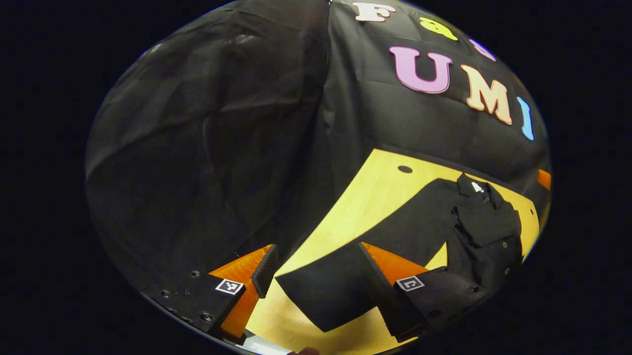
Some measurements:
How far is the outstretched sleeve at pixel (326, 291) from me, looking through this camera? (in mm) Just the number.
151
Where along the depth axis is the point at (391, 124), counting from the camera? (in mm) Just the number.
667
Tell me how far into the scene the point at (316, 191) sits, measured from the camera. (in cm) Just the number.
84.5
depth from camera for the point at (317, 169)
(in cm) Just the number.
82.3
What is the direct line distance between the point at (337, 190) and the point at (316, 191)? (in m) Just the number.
0.195
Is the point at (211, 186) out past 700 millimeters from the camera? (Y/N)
N
